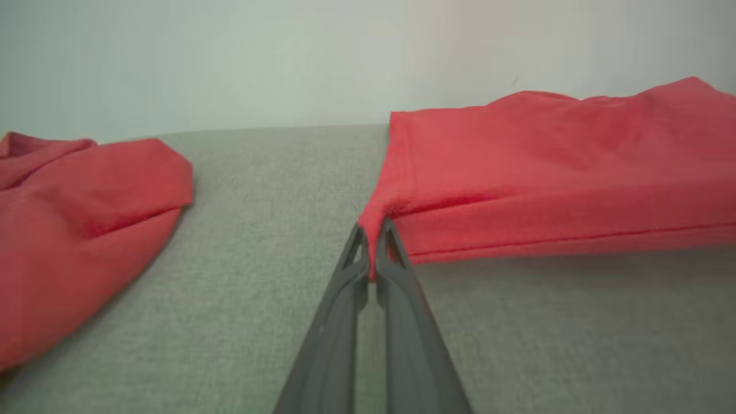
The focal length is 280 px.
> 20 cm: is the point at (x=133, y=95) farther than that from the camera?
yes
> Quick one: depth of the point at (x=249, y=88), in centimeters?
42.8 cm, roughly.
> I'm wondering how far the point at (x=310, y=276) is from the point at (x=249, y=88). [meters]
They're about 0.400 m apart.
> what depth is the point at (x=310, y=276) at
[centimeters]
13.9 cm.
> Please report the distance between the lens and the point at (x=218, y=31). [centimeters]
Looks like 37.8 cm.
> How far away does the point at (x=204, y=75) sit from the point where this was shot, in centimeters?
Maybe 41.2 cm.
